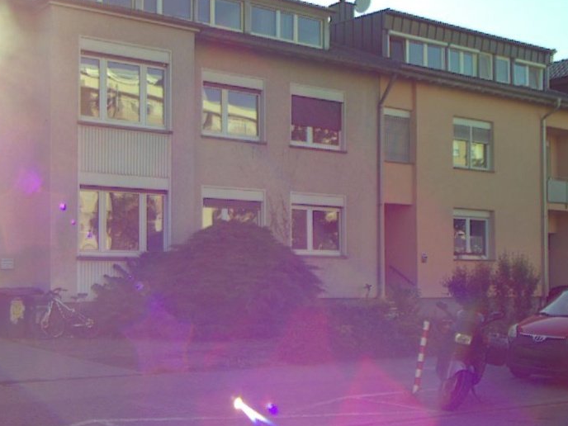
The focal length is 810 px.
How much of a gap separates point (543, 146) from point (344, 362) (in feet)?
76.6

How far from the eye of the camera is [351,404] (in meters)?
10.1

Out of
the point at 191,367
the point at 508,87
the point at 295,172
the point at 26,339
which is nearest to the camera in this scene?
the point at 191,367

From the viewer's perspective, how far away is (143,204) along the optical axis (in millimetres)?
21829

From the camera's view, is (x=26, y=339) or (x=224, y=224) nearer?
(x=26, y=339)

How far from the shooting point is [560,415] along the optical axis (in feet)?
32.3

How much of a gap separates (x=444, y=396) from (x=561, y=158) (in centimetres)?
2653

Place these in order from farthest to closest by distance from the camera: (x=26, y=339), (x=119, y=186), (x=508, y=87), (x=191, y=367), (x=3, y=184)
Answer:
(x=508, y=87), (x=119, y=186), (x=3, y=184), (x=26, y=339), (x=191, y=367)

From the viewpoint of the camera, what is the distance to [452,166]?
29437 millimetres

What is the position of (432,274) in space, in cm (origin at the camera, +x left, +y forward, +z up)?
(-473, 2844, -198)

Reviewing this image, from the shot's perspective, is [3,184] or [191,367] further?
[3,184]

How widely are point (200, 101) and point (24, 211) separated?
8.93m

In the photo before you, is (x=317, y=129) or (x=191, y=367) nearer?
(x=191, y=367)

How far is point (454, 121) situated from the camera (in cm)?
2985

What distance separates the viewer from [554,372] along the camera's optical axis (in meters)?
14.0

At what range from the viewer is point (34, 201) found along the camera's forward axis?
18.7 m

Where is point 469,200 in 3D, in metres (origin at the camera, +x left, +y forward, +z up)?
(-6.15, 29.92, 0.38)

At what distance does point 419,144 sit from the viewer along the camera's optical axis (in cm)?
2833

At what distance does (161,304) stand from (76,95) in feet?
22.0

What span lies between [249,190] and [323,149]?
315 cm

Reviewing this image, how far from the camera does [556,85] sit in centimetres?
3653

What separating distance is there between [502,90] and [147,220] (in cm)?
1511

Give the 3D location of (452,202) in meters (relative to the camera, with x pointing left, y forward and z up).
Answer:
(-5.55, 29.61, 0.30)
